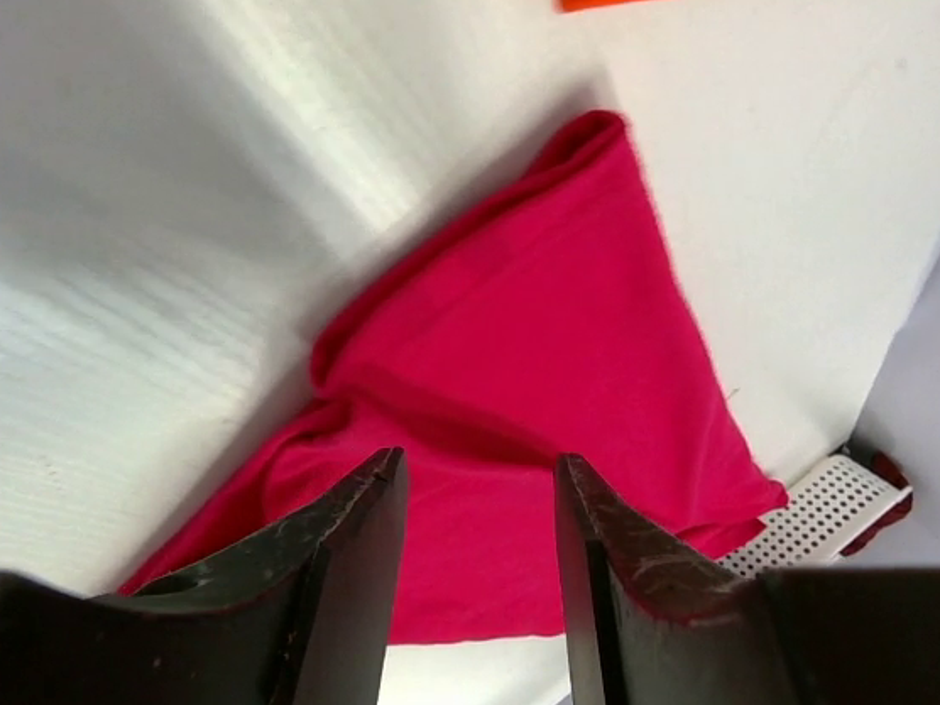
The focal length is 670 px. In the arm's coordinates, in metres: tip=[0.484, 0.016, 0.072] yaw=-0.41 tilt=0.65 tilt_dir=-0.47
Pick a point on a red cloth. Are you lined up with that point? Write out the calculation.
Red cloth: pixel (533, 337)
Spot straight below the gripper: (381, 349)
Gap right in the image: about 0.051 m
Gap up in the image: about -0.030 m
Image right, in the arm's axes = (cos(yaw), sin(yaw)) = (cos(-0.41), sin(-0.41)) = (0.917, -0.399)
Image up, in the arm's axes = (-sin(yaw), cos(yaw)) = (0.399, 0.917)
Move = gap right * image right + gap up * image up = 0.051 * (0.917, -0.399) + (-0.030) * (0.399, 0.917) = (0.035, -0.048) m
New position = tip + move = (0.484, 0.016) + (0.035, -0.048) = (0.519, -0.032) m
Length of the move = sqrt(0.035^2 + (-0.048)^2) = 0.059 m
Lined up (within 0.02 m)? 0.059 >= 0.02, so no
